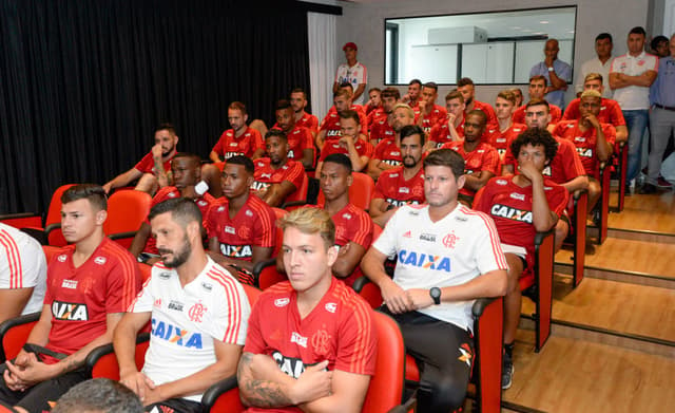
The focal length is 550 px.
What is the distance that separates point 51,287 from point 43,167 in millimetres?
4054

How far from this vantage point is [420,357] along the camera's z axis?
2.29 metres

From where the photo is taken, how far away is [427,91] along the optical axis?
6.68 m

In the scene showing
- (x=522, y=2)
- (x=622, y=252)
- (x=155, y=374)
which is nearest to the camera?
(x=155, y=374)

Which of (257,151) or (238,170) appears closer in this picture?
(238,170)

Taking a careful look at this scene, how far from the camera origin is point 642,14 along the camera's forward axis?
275 inches

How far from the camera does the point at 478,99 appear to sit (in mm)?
8516

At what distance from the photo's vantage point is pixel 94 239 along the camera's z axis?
7.90 feet

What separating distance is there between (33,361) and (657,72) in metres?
6.48

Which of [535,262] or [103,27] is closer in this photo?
[535,262]

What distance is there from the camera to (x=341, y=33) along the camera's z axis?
9570 millimetres

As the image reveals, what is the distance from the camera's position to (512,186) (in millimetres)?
3426

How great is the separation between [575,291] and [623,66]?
3.54 metres

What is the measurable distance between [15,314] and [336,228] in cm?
159

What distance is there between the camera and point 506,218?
3379mm

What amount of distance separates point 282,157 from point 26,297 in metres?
2.66

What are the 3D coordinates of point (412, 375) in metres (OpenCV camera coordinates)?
(0.31, 0.70, 2.28)

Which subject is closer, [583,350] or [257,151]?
[583,350]

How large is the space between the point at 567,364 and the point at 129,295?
2439 millimetres

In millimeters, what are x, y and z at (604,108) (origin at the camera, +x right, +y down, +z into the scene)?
(2707, -993, 5527)

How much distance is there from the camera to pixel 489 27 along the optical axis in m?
8.41

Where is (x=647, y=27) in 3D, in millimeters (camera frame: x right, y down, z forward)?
(3954, -2277, 6973)

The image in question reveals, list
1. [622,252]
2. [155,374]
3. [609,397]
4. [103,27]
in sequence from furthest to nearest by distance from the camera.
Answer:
[103,27] > [622,252] > [609,397] > [155,374]
